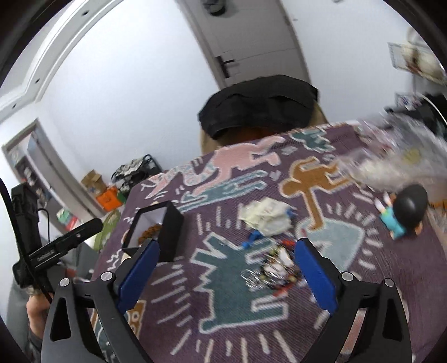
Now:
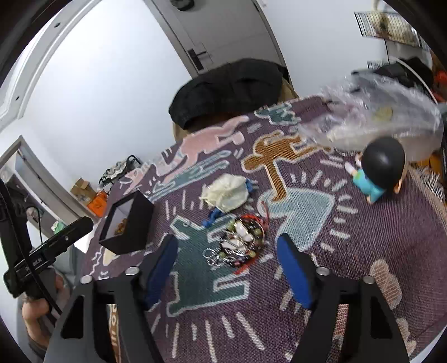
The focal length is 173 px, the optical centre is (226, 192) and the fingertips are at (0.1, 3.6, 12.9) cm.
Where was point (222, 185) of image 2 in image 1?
[264, 209]
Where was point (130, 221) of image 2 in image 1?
[162, 232]
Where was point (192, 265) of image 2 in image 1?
[229, 285]
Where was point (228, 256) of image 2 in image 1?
[268, 279]
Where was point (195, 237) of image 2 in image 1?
[233, 257]
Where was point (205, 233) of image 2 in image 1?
[243, 254]
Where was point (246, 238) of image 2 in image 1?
[286, 263]
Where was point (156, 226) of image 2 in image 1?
[187, 240]
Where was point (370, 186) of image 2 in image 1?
[395, 224]
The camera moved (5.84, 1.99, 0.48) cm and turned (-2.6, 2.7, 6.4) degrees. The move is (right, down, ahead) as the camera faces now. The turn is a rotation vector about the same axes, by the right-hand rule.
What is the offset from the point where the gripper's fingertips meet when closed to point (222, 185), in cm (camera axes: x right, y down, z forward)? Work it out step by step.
Same point in image 1: (264, 209)
Lens distortion: small
With the camera's turn undone = (264, 209) rotated by (2.6, -2.7, -6.4) degrees = (257, 197)
Disparity in x = 257 - 222 = 35 px
Pixels from centre = 257 - 226 = 31 px
Depth = (focal length * move right - pixels from centre * move ahead) / disparity = (173 * 5.84 - 31 * 0.48) / 35 = (1010.32 - 14.88) / 35 = 995.44 / 35 = 28.4 cm
Right of the camera = (x - centre x) * depth / focal length = (222 - 226) * 28.4 / 173 = -0.7 cm
Down from the camera = (y - centre y) * depth / focal length = (185 - 192) * 28.4 / 173 = -1.1 cm
From the fingertips = (right, down, depth) - fingertips = (-0.7, -1.1, 28.4) - (0.1, 3.6, 12.9) = (-0.8, -4.7, 15.5) cm
Between the fingers? no
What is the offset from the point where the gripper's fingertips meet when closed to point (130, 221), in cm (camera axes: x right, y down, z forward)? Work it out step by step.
Same point in image 1: (162, 232)
Lens distortion: too large to triangulate
Depth by eye ~ 28.6 cm
Right of the camera ~ -18.1 cm
Down from the camera ~ 5.5 cm
From the fingertips = (right, down, depth) - fingertips = (-18.1, 5.5, 28.6) - (0.1, 3.6, 12.9) = (-18.2, 1.9, 15.7) cm
Between the fingers? no
